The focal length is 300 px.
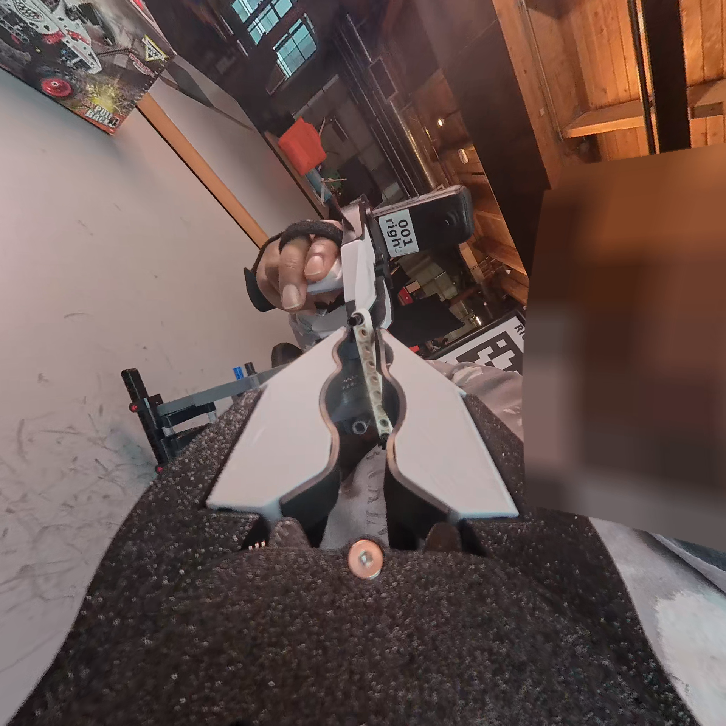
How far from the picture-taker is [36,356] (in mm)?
204

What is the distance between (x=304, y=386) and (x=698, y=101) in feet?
11.907

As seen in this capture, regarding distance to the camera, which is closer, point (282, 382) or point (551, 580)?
point (551, 580)

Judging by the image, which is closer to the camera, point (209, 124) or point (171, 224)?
point (171, 224)

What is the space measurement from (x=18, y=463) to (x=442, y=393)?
232 mm

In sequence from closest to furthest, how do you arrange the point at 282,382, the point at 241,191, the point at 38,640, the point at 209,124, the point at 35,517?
the point at 282,382 < the point at 38,640 < the point at 35,517 < the point at 241,191 < the point at 209,124

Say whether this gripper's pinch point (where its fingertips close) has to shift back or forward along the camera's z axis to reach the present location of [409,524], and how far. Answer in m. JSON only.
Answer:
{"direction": "back", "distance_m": 0.078}

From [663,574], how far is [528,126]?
4.447m

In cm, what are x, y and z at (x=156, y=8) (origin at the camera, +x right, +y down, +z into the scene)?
(-166.8, -287.0, 246.3)

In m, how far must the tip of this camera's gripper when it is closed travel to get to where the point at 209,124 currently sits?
0.935

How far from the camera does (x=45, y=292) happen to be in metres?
0.232

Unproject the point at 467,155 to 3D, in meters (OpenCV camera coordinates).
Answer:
(1.665, -3.321, 4.869)

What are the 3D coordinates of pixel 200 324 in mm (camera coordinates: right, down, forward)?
(-196, -46, 368)

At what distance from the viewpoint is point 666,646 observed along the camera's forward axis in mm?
201

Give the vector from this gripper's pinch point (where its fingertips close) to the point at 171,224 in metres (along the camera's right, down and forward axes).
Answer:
(-0.273, -0.184, 0.283)

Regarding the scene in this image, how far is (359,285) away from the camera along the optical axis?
0.580ft

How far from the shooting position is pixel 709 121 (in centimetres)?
229.8

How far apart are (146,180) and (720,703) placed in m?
0.744

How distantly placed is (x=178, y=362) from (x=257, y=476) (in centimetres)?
28.6

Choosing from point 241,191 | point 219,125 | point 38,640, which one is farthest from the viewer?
point 219,125

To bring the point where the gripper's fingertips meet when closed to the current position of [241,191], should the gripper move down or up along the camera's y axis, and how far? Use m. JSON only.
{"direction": "up", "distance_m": 0.366}

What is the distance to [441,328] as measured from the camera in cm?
126.5

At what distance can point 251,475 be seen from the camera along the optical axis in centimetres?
7.0

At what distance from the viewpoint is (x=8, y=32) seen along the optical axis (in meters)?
0.299

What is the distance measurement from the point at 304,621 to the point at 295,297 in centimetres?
18.1

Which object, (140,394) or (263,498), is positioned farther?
(140,394)

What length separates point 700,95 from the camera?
2.196m
